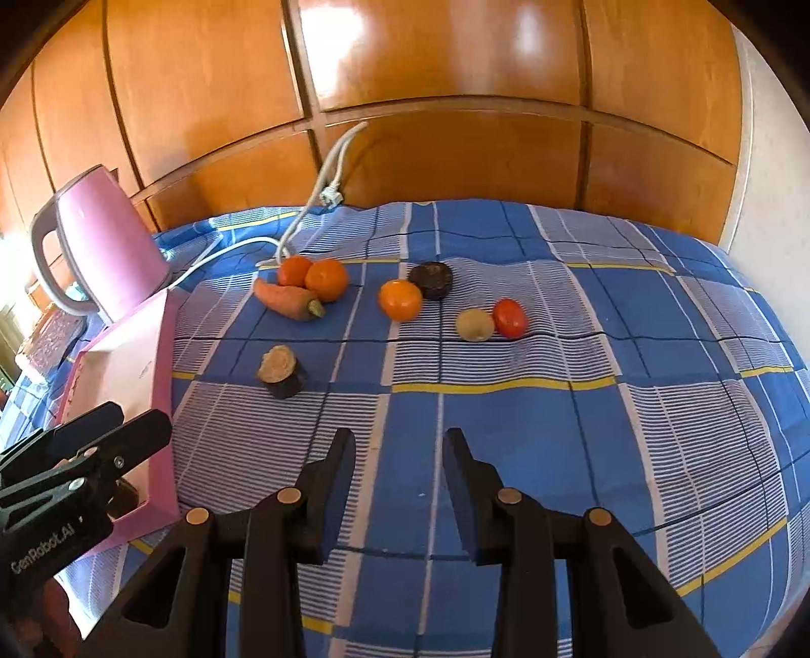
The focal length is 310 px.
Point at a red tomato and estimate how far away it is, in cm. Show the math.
Location: (511, 318)
Edges: (504, 298), (516, 339)
Span in pixels = √((516 - 504)² + (339 - 298)²) = 43 px
Actual span ≈ 3.2 cm
Distance = focal length × actual span / span in pixels = 310 × 3.2 / 43 = 23.1 cm
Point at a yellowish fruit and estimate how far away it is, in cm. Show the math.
Location: (475, 325)
Edges: (454, 325), (494, 325)
Span in pixels = 494 - 454 = 40 px
Actual span ≈ 3.0 cm
Distance = focal length × actual span / span in pixels = 310 × 3.0 / 40 = 23.2 cm
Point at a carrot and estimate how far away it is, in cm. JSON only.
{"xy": [284, 300], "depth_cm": 26.1}
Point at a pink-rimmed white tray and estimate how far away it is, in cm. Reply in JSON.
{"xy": [147, 355], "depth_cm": 26.3}
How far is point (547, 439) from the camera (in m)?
0.167
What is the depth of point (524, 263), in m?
0.287
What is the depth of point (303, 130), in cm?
34.6
